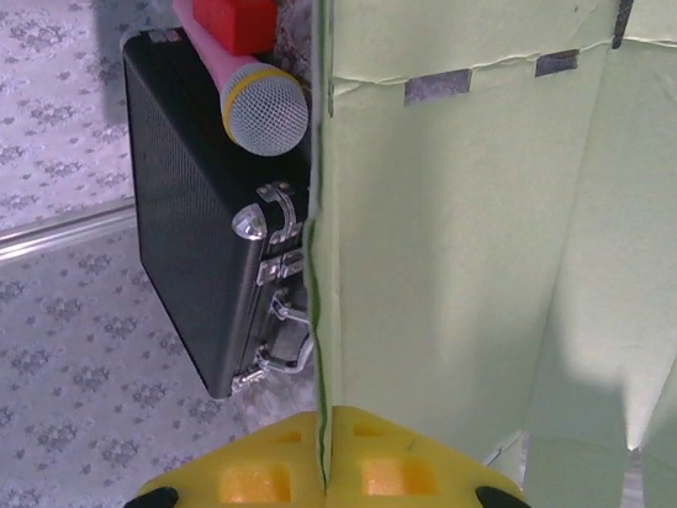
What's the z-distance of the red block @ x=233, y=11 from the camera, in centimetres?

27.6 centimetres.

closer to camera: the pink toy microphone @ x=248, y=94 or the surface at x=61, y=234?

The pink toy microphone @ x=248, y=94.

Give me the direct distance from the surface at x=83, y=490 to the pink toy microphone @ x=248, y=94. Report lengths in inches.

24.6 inches.

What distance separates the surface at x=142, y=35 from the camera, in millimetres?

351 millimetres.

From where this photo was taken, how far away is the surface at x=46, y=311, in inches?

28.0 inches.

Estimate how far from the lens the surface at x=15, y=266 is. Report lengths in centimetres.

72.1 centimetres.

